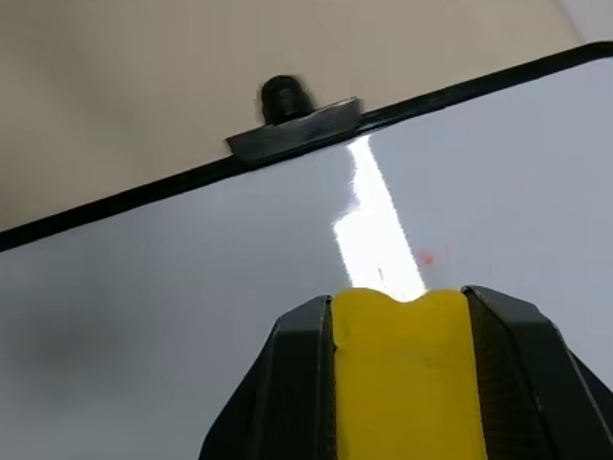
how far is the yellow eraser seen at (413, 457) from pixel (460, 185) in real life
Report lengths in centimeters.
6.7
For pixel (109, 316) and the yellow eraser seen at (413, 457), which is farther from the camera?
pixel (109, 316)
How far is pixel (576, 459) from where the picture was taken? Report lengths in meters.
0.057
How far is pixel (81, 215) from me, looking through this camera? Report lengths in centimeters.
12.9
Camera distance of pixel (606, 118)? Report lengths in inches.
5.1
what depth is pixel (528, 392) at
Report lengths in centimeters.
6.5
